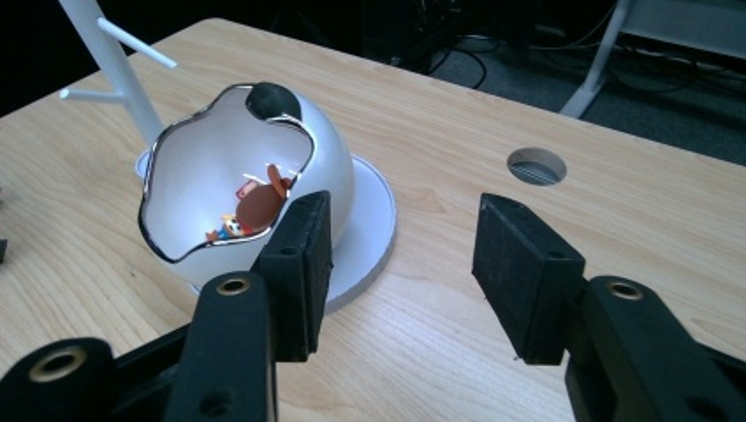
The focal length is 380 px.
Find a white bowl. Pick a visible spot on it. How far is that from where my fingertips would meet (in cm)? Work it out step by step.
Where the fingertips would meet: pixel (402, 240), depth ≈ 11.2 cm
White bowl: pixel (240, 136), depth ≈ 27.8 cm
Ahead = object depth − fingertip depth = 27.8 − 11.2 = 16.6 cm
Right of the fingertips ≈ -10.5 cm
Down from the fingertips ≈ -6.4 cm
Total distance = √(ahead² + right² + down²) = √(16.6² + (-10.5)² + (-6.4)²) = 20.7 cm
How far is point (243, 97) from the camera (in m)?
0.255
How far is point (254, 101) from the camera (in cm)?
21.2
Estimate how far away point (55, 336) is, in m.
0.256
